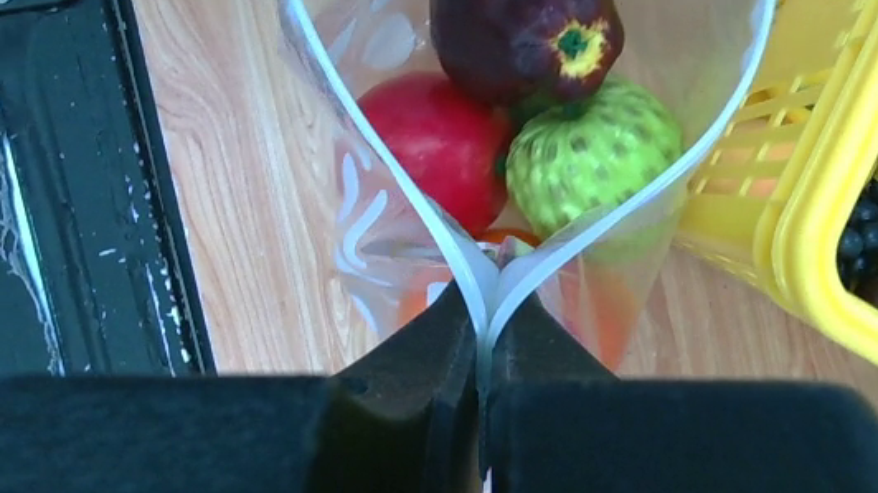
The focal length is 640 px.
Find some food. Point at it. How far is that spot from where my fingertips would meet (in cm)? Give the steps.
Where the fingertips would meet: pixel (495, 269), depth ≈ 14.9 cm
Food: pixel (525, 23), depth ≈ 21.7 cm
Ahead = object depth − fingertip depth = 21.7 − 14.9 = 6.8 cm
Right of the fingertips ≈ 0.7 cm
Down from the fingertips ≈ -7.4 cm
Straight-line distance = √(ahead² + right² + down²) = √(6.8² + 0.7² + (-7.4)²) = 10.1 cm
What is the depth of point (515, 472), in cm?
3.1
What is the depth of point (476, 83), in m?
0.243
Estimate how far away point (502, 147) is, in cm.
27.3
